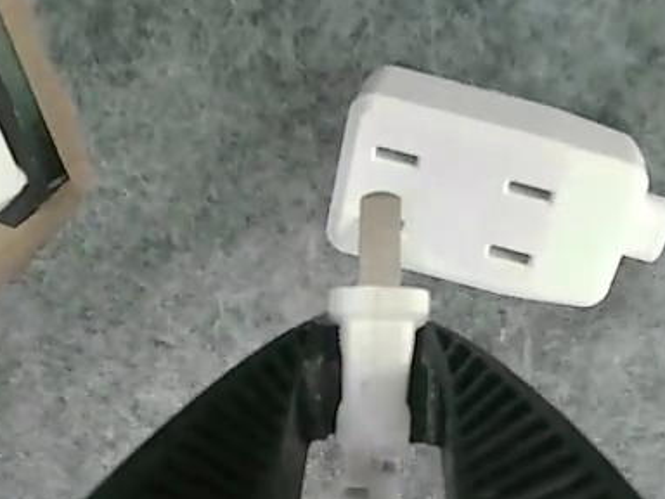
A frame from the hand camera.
Operator: How far from the camera would you say the surface at [210, 454] is? No need to be exact. Answer in a sentence.
Robot: That's 10 cm.
Operator: Need the farther of the surface at [291, 194] and the small white two-prong plug at [373, 361] from the camera. Answer in a sentence.
Robot: The surface at [291, 194] is the farther one.
Operator: What distance separates the white outlet socket at [490, 191] from the small white two-prong plug at [373, 361]? No need to be exact. Tell me briefly.
Robot: Around 3 cm, point to point.
Operator: From where this photo was taken, how far away is the white outlet socket at [490, 191]? No need to be exact. Answer in a sentence.
Robot: That's 12 cm.
Operator: Is the camera closer to the surface at [6, 440] than to the surface at [503, 425]?
Robot: no
